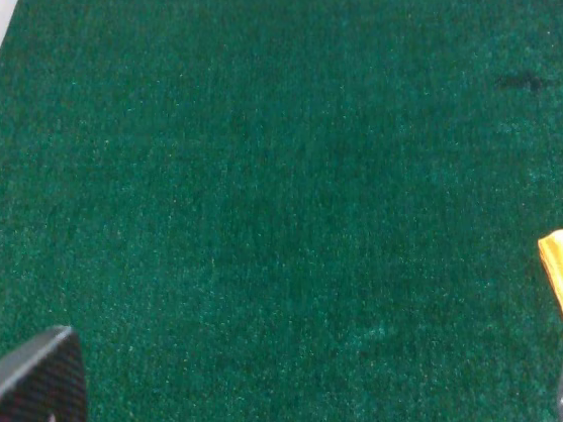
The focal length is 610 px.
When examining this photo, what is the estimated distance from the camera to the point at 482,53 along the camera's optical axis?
49.6 centimetres

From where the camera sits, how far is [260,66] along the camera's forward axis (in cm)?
49.5

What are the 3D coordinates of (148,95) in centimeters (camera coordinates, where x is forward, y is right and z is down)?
(48.1, -10.3, -9.0)

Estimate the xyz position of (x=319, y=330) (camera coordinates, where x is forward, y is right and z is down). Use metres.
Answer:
(0.375, 0.024, 0.073)

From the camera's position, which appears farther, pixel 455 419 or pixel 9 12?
pixel 9 12

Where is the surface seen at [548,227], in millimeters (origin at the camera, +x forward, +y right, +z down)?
(409, 178, 11)

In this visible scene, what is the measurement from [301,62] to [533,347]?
0.902ft

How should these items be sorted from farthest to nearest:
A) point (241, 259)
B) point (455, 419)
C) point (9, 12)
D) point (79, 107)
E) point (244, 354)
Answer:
point (9, 12) → point (79, 107) → point (241, 259) → point (244, 354) → point (455, 419)

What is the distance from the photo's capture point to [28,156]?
45.2 cm

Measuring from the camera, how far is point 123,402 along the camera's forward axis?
357 millimetres

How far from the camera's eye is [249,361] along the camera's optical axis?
1.203 feet

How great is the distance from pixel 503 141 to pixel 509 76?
0.07m

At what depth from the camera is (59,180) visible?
441mm

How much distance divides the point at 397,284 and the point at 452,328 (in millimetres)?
42

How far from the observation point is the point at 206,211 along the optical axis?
42.3 centimetres

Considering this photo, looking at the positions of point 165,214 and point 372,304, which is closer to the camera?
point 372,304

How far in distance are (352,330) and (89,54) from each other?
311 millimetres

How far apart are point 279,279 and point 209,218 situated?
67 millimetres

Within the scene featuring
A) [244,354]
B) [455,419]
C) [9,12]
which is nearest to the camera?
[455,419]

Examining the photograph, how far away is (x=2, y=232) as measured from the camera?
419 millimetres

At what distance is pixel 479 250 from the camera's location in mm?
401

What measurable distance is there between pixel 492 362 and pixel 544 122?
19.6 cm

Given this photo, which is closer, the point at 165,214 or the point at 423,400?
the point at 423,400
